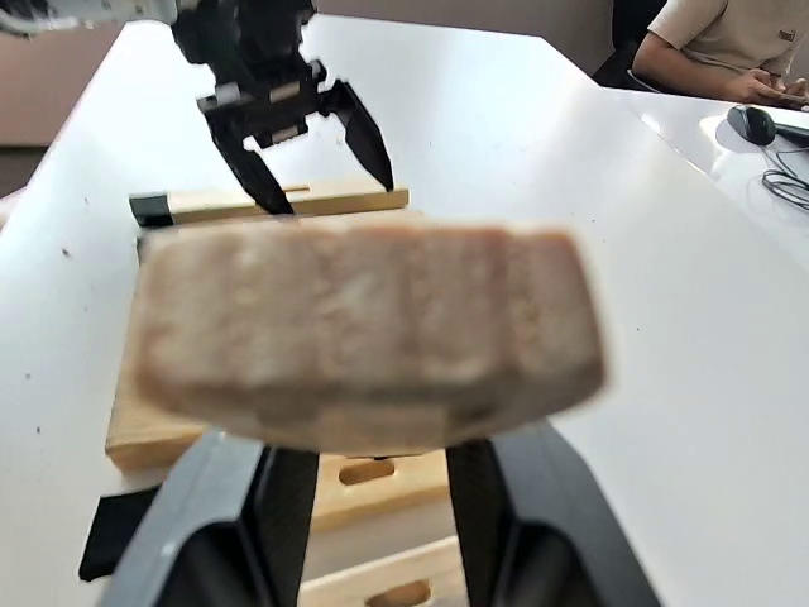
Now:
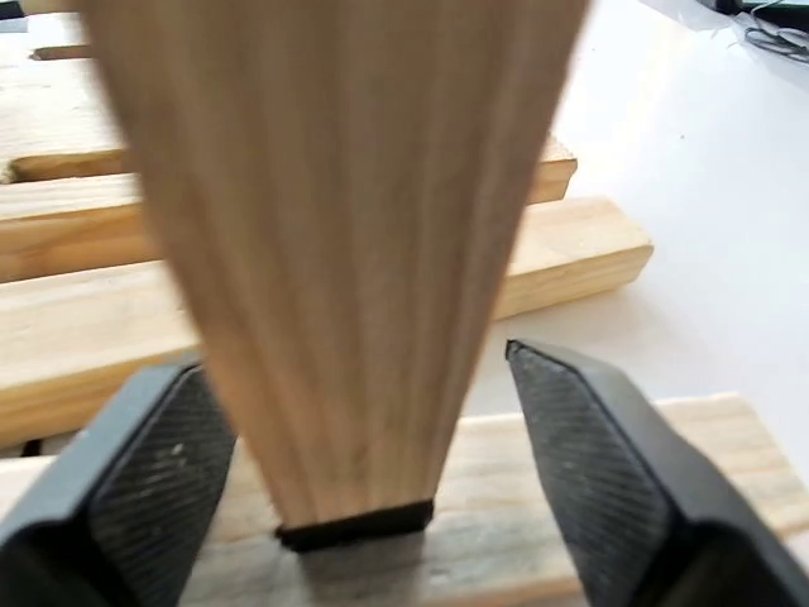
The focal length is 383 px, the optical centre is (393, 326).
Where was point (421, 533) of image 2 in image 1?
out of view
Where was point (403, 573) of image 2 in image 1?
out of view
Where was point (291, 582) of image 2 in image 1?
out of view
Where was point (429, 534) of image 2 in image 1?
out of view
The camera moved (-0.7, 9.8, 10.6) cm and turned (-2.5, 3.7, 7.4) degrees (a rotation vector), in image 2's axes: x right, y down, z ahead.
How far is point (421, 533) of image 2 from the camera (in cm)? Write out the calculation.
In image 1: out of view, so can't triangulate
Estimated depth ≈ 8.0 cm
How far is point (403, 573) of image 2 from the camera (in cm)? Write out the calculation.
In image 1: out of view, so can't triangulate
Estimated depth ≈ 7.6 cm
